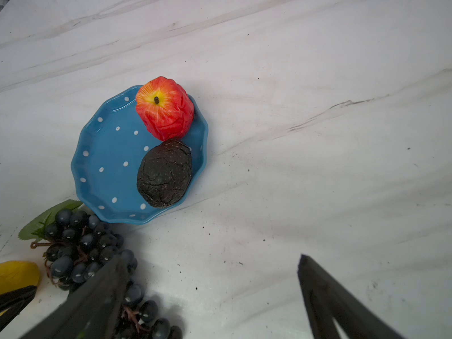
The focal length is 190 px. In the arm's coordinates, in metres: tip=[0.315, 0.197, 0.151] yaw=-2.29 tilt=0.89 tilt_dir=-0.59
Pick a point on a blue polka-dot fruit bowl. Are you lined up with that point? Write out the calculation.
Blue polka-dot fruit bowl: pixel (115, 140)
Spot straight below the gripper: (230, 260)
Error right in the picture ≈ -0.169 m
Error up in the picture ≈ 0.150 m
Picture right, in the arm's axes = (cos(yaw), sin(yaw)) = (cos(-2.29), sin(-2.29)) = (-0.659, -0.752)
Picture up, in the arm's axes = (-sin(yaw), cos(yaw)) = (0.752, -0.659)
Move = error right × picture right + error up × picture up = -0.169 × (-0.659, -0.752) + 0.150 × (0.752, -0.659) = (0.224, 0.028) m
Target = tip + move = (0.315, 0.197) + (0.224, 0.028) = (0.539, 0.225) m
Length of the move = √(0.224² + 0.028²) = 0.226 m
Lined up (within 0.02 m)? 0.226 ≥ 0.02, so no
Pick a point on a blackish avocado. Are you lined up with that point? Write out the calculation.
Blackish avocado: pixel (164, 175)
Spot straight below the gripper: (230, 260)
Error right in the picture ≈ -0.062 m
Error up in the picture ≈ 0.075 m
Picture right, in the arm's axes = (cos(yaw), sin(yaw)) = (cos(-2.29), sin(-2.29)) = (-0.659, -0.752)
Picture up, in the arm's axes = (-sin(yaw), cos(yaw)) = (0.752, -0.659)
Move = error right × picture right + error up × picture up = -0.062 × (-0.659, -0.752) + 0.075 × (0.752, -0.659) = (0.097, -0.003) m
Target = tip + move = (0.315, 0.197) + (0.097, -0.003) = (0.412, 0.194) m
Length of the move = √(0.097² + (-0.003)²) = 0.097 m
Lined up (within 0.02 m)? 0.097 ≥ 0.02, so no
